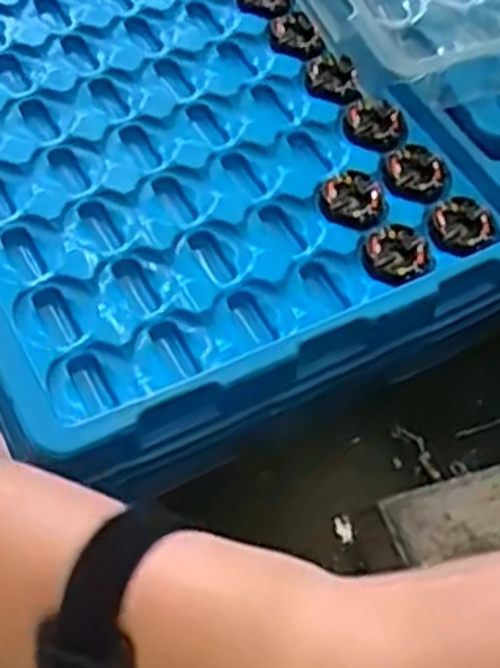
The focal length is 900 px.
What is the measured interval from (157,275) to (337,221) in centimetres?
9.3

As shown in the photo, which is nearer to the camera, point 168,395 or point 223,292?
point 168,395

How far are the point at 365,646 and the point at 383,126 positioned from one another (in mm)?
301

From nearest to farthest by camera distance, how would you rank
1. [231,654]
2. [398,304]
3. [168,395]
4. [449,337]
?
[231,654] → [168,395] → [398,304] → [449,337]

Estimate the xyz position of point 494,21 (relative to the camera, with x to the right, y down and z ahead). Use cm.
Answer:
(13.2, -16.9, 48.7)

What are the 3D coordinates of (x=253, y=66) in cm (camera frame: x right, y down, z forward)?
(0.2, -14.9, 49.4)

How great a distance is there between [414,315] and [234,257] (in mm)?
86

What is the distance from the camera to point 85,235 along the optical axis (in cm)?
41.5

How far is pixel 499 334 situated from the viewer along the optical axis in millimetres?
491

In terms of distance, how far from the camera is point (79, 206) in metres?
0.43

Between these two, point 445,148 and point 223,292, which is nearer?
point 223,292

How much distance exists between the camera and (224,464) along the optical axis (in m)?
0.43

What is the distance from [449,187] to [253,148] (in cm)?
10.1

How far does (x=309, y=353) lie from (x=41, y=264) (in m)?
0.13

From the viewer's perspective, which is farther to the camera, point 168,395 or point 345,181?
point 345,181

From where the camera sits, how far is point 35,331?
38.4 centimetres

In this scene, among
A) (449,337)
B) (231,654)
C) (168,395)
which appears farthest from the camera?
(449,337)

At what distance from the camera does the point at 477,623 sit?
9.50 inches

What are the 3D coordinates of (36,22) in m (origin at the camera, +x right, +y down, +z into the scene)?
(-0.120, -0.176, 0.489)

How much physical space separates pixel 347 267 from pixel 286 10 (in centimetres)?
18.0

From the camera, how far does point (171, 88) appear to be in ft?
1.56

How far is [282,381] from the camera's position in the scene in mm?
391

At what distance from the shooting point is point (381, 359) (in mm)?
421
